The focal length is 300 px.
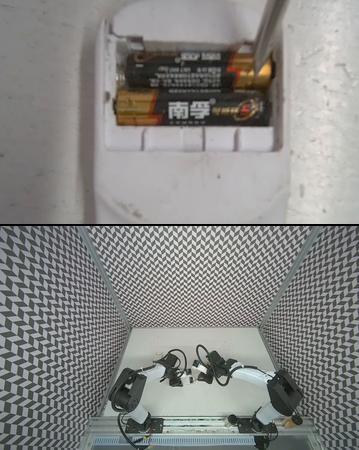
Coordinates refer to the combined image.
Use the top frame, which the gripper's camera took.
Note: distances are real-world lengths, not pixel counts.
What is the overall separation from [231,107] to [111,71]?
0.036 m

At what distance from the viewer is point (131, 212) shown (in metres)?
0.078

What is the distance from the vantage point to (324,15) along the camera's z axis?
4.04 inches

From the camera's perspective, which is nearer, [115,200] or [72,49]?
[115,200]

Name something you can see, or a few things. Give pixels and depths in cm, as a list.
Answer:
- outer battery [198, 69]: 9.0 cm

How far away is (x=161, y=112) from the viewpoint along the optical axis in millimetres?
85

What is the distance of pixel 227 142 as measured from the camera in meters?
0.084

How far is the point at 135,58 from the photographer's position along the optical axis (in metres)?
0.090

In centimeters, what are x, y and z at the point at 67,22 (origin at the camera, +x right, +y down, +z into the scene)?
(-3.7, -2.7, 10.2)

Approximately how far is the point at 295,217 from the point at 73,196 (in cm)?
7.4

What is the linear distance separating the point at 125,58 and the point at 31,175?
4.8 cm

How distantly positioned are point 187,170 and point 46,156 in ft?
0.161

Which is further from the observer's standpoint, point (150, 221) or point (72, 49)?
point (72, 49)

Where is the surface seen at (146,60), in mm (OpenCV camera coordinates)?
(-9, -14, 90)

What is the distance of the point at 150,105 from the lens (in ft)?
0.280

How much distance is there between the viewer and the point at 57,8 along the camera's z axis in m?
0.102

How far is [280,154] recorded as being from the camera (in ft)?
0.271
